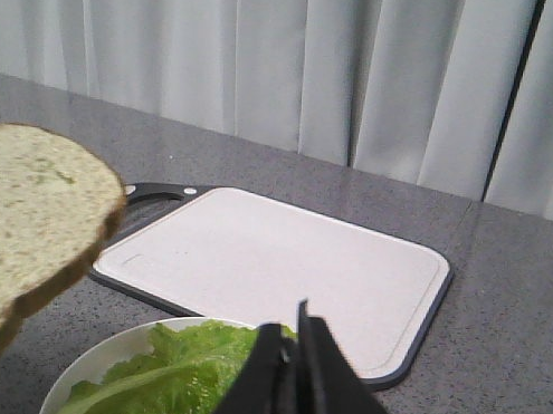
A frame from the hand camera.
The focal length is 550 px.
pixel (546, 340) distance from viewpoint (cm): 48.2
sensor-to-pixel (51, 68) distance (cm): 104.3
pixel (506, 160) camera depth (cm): 71.4
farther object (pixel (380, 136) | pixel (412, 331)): pixel (380, 136)
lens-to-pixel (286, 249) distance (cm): 57.6
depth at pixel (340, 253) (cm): 57.5
